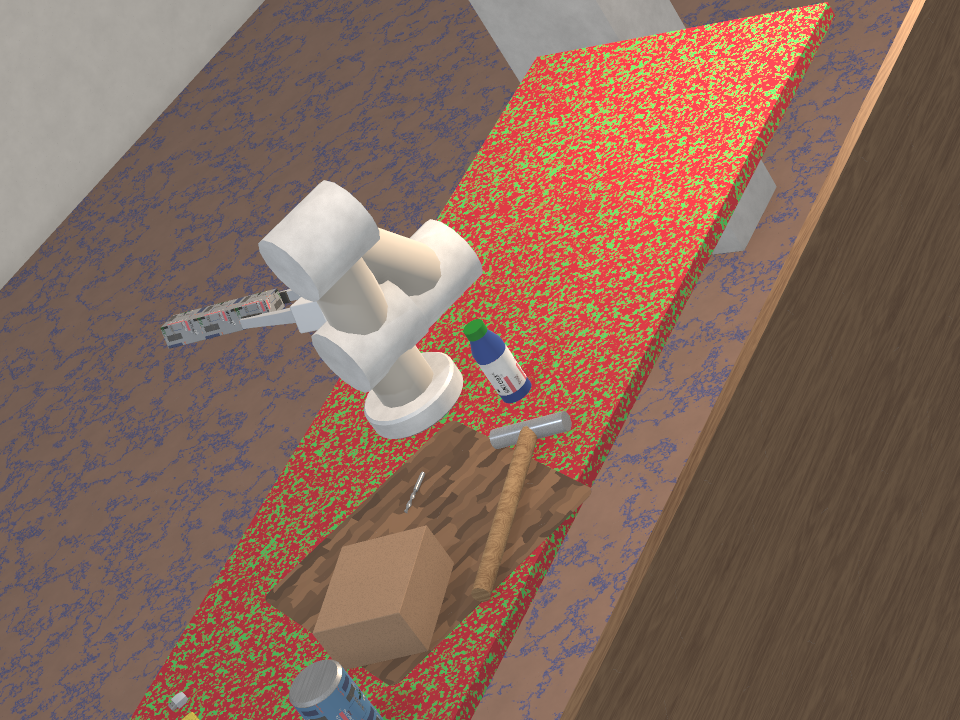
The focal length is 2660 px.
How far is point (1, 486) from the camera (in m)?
5.926
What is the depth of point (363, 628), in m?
3.269
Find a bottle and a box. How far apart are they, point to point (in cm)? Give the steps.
Bottle: at (497, 362), depth ≈ 354.8 cm
Box: at (218, 318), depth ≈ 393.0 cm
Gap across the image ≈ 41.5 cm
Depth gap = 393.0 − 354.8 = 38.2 cm
Straight-line distance = √(gap across the image² + depth gap²) = √(41.5² + 38.2²) = 56.4 cm
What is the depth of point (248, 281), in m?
6.054
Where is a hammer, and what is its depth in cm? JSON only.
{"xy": [512, 490], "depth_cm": 339.6}
